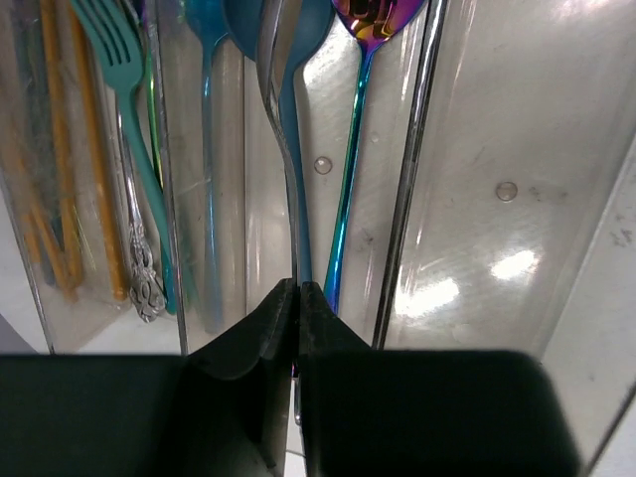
* **the silver utensil at (x=283, y=149) z distance from camera:** 17 cm
* **the teal fork at (x=109, y=50) left-right relation to gripper:** left
* **lateral correction for the rainbow spoon at (x=348, y=179):** right
* **forward TCP travel left to the silver scrollwork handle at (x=142, y=273):** 5 cm
* **the blue spoon at (x=211, y=179) z-depth:** 19 cm
* **left or right from the fingertips to the silver scrollwork handle at (x=142, y=273):** left
* **gripper advance needed to reach the teal fork at (x=109, y=50):** 10 cm
